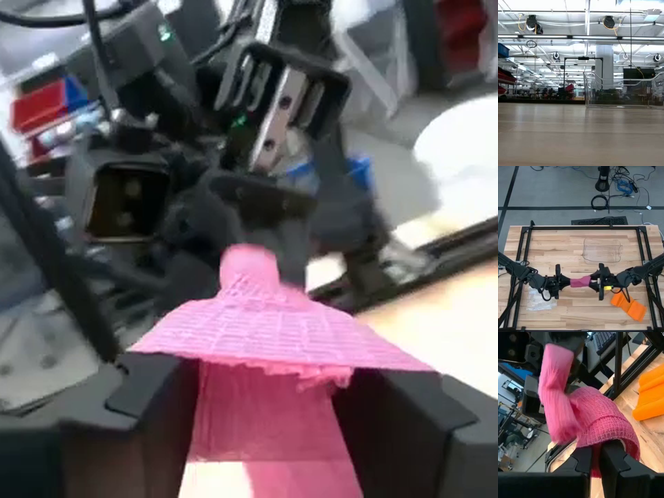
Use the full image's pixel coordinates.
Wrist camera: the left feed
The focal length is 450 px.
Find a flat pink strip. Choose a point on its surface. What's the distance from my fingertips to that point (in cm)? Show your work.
Where the fingertips would meet: pixel (265, 328), depth ≈ 10.9 cm
Flat pink strip: pixel (261, 339), depth ≈ 8.8 cm
Forward = object depth - fingertip depth = 8.8 - 10.9 = -2.1 cm
Right of the fingertips ≈ -0.3 cm
Down from the fingertips ≈ -0.1 cm
Total distance = √(forward² + right² + down²) = √((-2.1)² + (-0.3)² + (-0.1)²) = 2.1 cm
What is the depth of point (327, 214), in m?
0.535
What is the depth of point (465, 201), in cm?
72.1
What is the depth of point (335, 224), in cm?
53.8
